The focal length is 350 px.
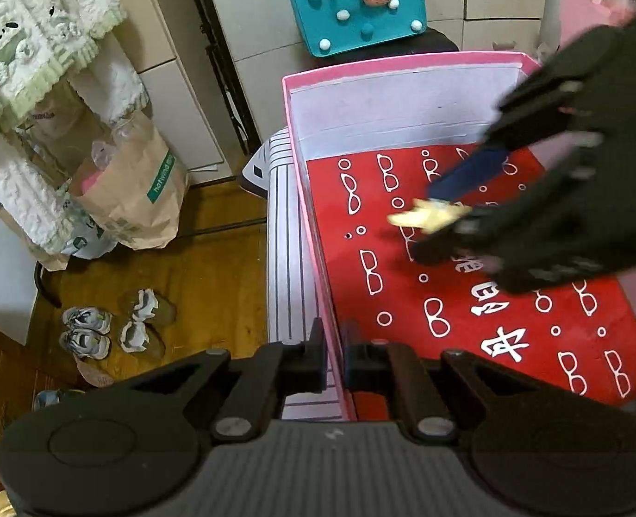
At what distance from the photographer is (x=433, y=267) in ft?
0.74

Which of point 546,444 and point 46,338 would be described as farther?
point 46,338

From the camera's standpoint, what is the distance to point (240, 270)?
3.501 feet

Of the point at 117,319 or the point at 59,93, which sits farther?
the point at 117,319

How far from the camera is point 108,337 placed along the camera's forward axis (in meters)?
1.01

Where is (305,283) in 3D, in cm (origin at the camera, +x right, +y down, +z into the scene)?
(-0.9, 1.8, 25.0)

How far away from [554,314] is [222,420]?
213 mm

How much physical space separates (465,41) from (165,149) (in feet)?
3.30

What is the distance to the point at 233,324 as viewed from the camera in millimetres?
980

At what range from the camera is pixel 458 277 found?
21.8cm

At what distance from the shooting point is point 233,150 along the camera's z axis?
126.5 cm

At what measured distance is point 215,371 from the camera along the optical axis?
0.08 meters

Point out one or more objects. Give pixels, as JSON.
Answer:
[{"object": "pink box", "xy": [314, 237]}, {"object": "hanging knit garment", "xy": [27, 29]}]

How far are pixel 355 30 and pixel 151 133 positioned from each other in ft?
2.09

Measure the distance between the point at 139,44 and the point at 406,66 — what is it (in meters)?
0.96

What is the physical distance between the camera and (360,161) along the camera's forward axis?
27.3cm

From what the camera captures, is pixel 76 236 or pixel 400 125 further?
pixel 76 236

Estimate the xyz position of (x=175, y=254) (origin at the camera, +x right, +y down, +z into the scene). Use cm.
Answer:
(-50.6, -1.3, 115.2)
